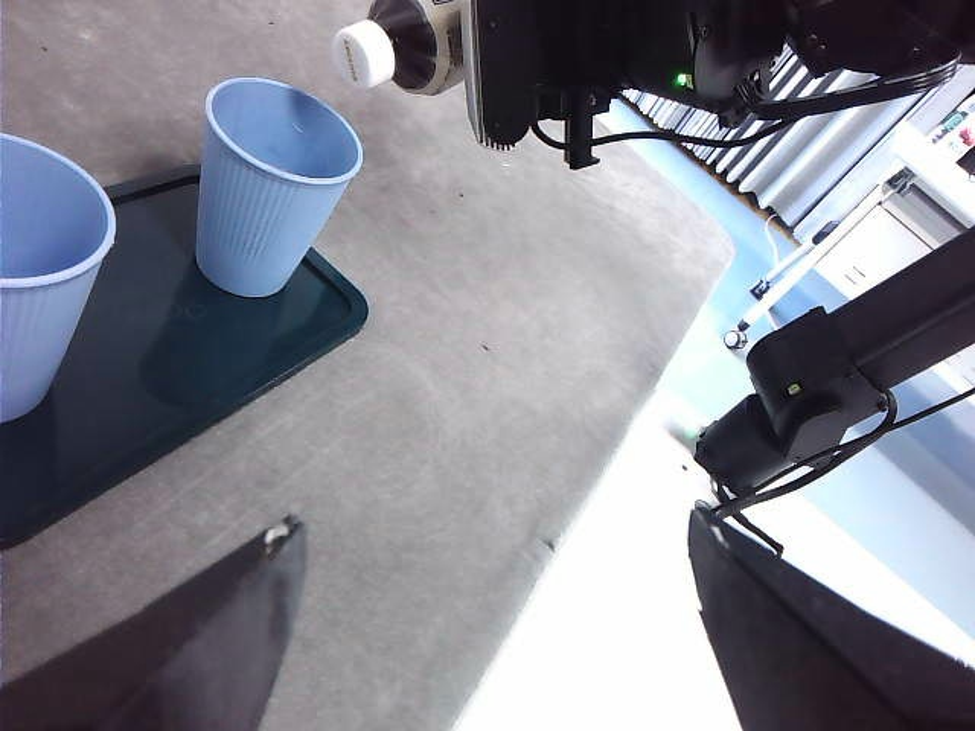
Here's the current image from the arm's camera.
* **move to the bottle in tool frame:** left 0.043m, then up 0.098m, then forward 0.246m
* **the tray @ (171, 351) offset left or right of the jaws:** left 0.182m
* **the tray observed depth:** 0.384m
